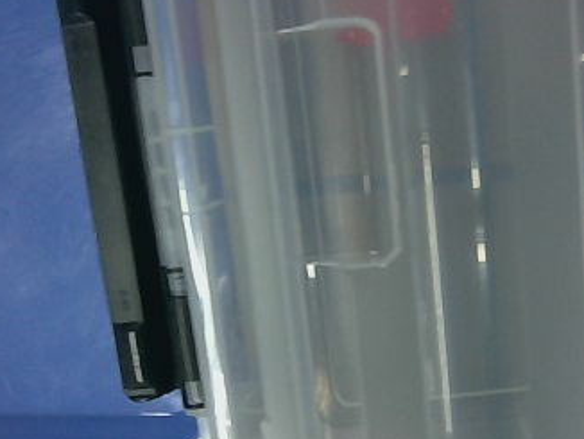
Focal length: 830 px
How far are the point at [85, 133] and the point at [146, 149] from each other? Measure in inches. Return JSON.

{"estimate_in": 1.0}

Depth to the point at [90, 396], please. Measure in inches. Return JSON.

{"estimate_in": 18.9}

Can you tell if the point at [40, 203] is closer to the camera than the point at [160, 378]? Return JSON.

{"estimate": false}

